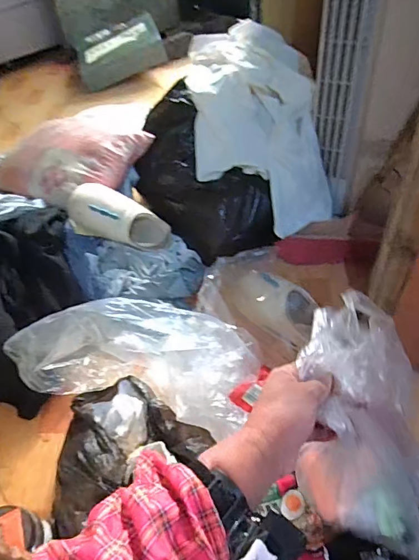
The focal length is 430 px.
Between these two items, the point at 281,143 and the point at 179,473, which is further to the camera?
the point at 281,143

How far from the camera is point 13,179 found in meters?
1.271

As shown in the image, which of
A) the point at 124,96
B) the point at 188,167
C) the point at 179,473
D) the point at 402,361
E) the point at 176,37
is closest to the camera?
the point at 179,473

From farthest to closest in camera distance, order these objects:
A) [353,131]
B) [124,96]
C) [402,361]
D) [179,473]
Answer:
[124,96], [353,131], [402,361], [179,473]

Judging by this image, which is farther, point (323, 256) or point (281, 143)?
point (323, 256)

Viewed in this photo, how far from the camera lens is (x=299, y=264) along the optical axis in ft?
3.955

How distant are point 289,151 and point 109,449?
770 mm

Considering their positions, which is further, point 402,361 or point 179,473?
point 402,361

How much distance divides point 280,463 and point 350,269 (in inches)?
31.35

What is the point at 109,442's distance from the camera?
78.3 cm

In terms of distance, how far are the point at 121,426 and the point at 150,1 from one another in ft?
6.952

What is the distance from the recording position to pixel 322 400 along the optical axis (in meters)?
0.412

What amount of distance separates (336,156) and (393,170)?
175mm

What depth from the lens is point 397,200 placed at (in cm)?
75.7

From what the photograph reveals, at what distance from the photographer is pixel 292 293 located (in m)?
1.029

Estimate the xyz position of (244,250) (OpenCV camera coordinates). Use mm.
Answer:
(88, -74, 1066)

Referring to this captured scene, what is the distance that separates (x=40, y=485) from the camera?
0.838m

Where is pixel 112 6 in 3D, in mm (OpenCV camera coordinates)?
(-481, -1352, 2126)

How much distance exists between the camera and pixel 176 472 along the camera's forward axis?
325 mm

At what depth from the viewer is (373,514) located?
517 mm

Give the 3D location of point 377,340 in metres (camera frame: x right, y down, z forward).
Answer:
(0.196, 0.071, 0.502)

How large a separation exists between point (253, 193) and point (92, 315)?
50.8 cm

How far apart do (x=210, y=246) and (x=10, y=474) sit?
679 mm
